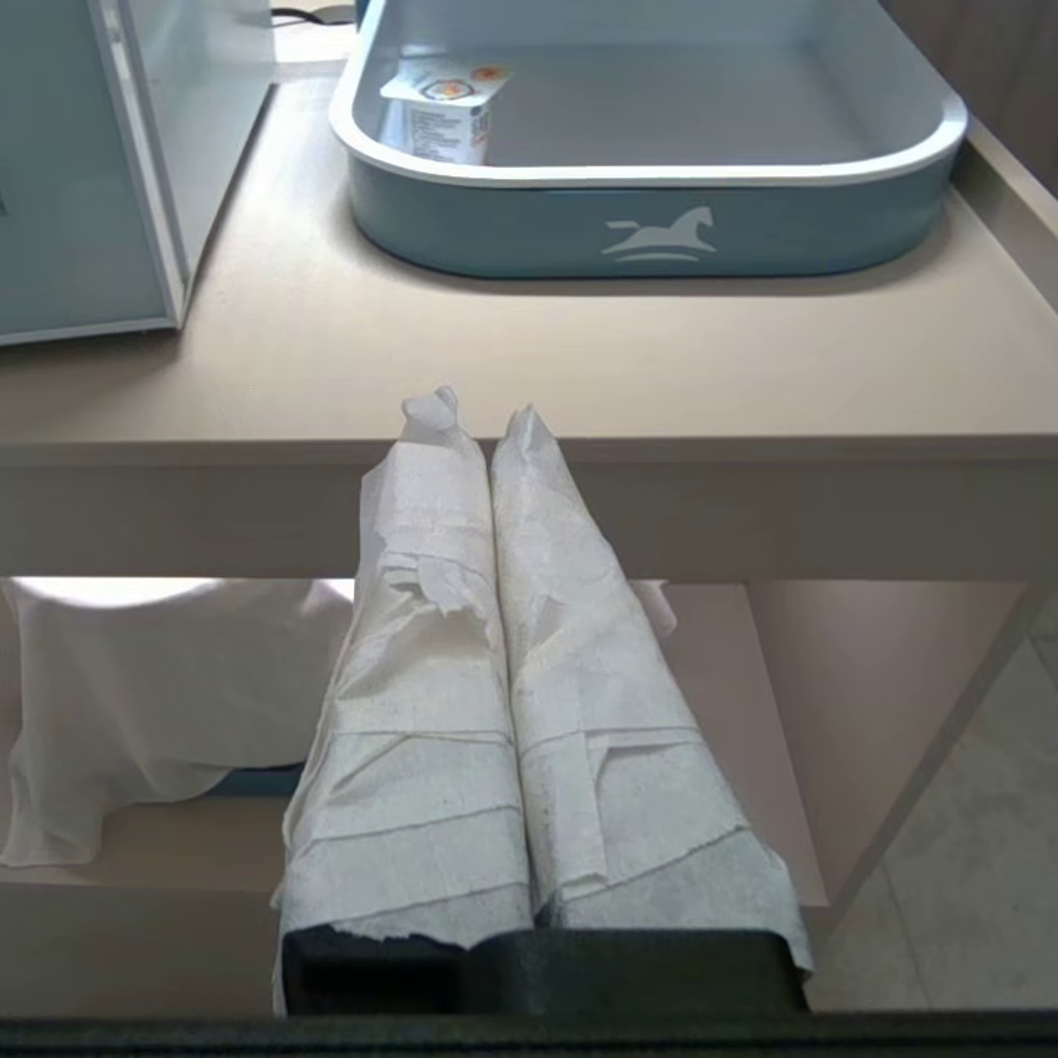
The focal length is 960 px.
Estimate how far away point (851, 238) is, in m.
0.493
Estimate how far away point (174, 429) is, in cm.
44.2
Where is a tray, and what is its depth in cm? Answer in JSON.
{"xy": [728, 134], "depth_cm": 63.9}
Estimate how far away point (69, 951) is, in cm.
92.2
